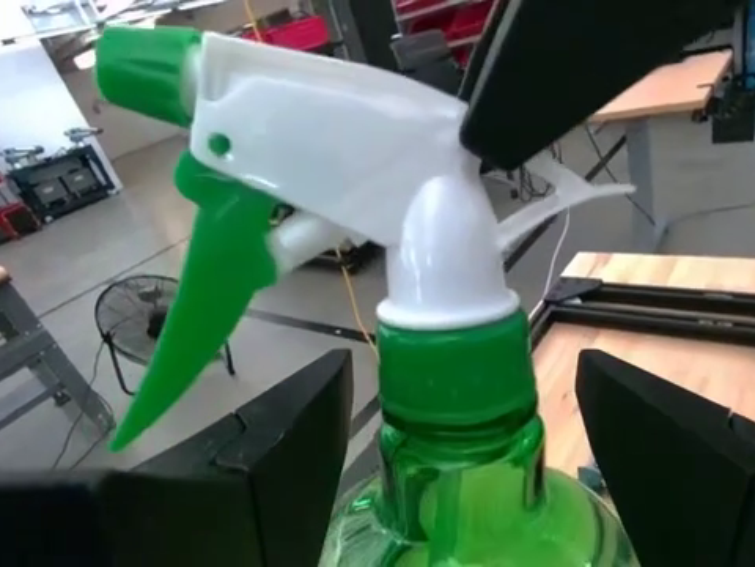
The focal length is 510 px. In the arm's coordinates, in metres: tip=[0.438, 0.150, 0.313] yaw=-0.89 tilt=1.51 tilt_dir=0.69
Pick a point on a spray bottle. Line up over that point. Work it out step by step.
Spray bottle: pixel (326, 136)
Going straight down, the gripper lands at: (469, 377)
Offset right in the picture: about -0.012 m
Offset up in the picture: about -0.010 m (as if seen from straight overhead; perspective puts the point's pixel above the landing spot)
Picture right, in the arm's axes = (cos(yaw), sin(yaw)) = (cos(-0.89), sin(-0.89)) = (0.629, -0.777)
Picture up, in the arm's axes = (-sin(yaw), cos(yaw)) = (0.777, 0.629)
Move = offset right * picture right + offset up * picture up = -0.012 * (0.629, -0.777) + (-0.010) * (0.777, 0.629) = (-0.015, 0.003) m
Goal = tip + move = (0.438, 0.150) + (-0.015, 0.003) = (0.423, 0.153) m
Distance to move = sqrt((-0.015)^2 + 0.003^2) = 0.015 m
Already lined up (within 0.02 m)? 0.015 < 0.02, so yes
